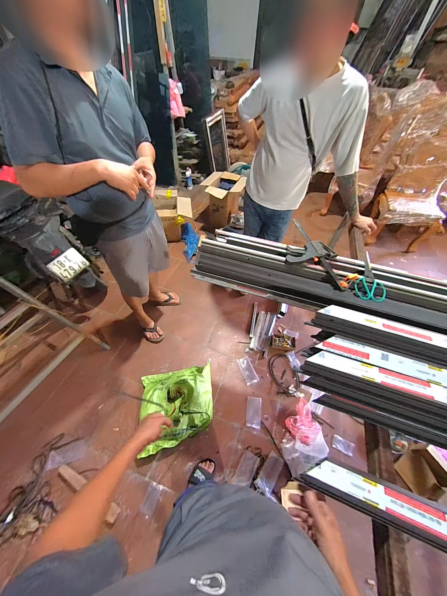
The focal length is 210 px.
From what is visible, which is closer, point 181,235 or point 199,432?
point 199,432

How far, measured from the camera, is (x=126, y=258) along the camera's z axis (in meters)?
1.086

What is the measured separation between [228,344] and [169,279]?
2.881 feet

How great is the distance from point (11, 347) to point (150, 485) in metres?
1.341

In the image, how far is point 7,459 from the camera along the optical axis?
1089 millimetres

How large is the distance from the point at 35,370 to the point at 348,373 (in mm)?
1826

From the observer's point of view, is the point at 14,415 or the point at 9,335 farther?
the point at 9,335

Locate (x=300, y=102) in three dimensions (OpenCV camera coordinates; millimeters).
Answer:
(327, -834, 888)

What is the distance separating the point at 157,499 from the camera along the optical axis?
3.465ft

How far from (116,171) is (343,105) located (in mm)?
938

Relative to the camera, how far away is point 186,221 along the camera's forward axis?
2493 mm

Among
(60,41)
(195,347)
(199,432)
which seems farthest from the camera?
(195,347)

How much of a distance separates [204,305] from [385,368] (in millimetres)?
1417

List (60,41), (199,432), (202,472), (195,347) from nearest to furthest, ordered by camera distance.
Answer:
1. (60,41)
2. (202,472)
3. (199,432)
4. (195,347)

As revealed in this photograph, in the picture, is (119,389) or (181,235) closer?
(119,389)

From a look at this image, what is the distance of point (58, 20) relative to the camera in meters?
0.624

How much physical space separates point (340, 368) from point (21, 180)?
112.8 centimetres

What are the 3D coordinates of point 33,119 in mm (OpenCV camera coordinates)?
(-567, -533, 619)

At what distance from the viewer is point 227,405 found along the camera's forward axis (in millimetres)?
1339

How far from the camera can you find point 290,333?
1643mm

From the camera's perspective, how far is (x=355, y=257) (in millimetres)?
1022

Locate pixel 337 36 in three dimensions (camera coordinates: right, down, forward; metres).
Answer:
(0.405, -0.928, 0.736)

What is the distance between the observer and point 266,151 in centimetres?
107.4
